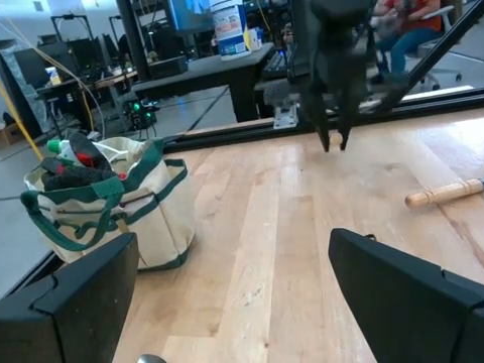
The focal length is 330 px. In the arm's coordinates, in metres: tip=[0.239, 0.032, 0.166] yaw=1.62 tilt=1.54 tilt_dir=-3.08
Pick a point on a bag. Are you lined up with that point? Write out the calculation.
Bag: at (141, 205)
Where the gripper would land if lowered vertically: below the image
Gap right in the image: about -0.087 m
Gap up in the image: about 0.202 m
Image right, in the arm's axes = (cos(yaw), sin(yaw)) = (cos(1.62), sin(1.62)) = (-0.049, 0.999)
Image up, in the arm's axes = (-sin(yaw), cos(yaw)) = (-0.999, -0.049)
Move = gap right * image right + gap up * image up = -0.087 * (-0.049, 0.999) + 0.202 * (-0.999, -0.049) = (-0.198, -0.097) m
Goal = tip + move = (0.239, 0.032) + (-0.198, -0.097) = (0.041, -0.065) m
Distance to move = sqrt((-0.198)^2 + (-0.097)^2) = 0.220 m
Lined up (within 0.02 m)? 0.220 >= 0.02, so no
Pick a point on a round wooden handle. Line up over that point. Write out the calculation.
Round wooden handle: at (446, 193)
Where the gripper would land if lowered vertically: below the image
Gap right in the image: about 0.249 m
Gap up in the image: about 0.255 m
Image right, in the arm's axes = (cos(yaw), sin(yaw)) = (cos(1.62), sin(1.62)) = (-0.049, 0.999)
Image up, in the arm's axes = (-sin(yaw), cos(yaw)) = (-0.999, -0.049)
Move = gap right * image right + gap up * image up = 0.249 * (-0.049, 0.999) + 0.255 * (-0.999, -0.049) = (-0.267, 0.236) m
Goal = tip + move = (0.239, 0.032) + (-0.267, 0.236) = (-0.028, 0.268) m
Distance to move = sqrt((-0.267)^2 + 0.236^2) = 0.356 m
Lined up before moving (within 0.02 m)? 0.356 >= 0.02, so no
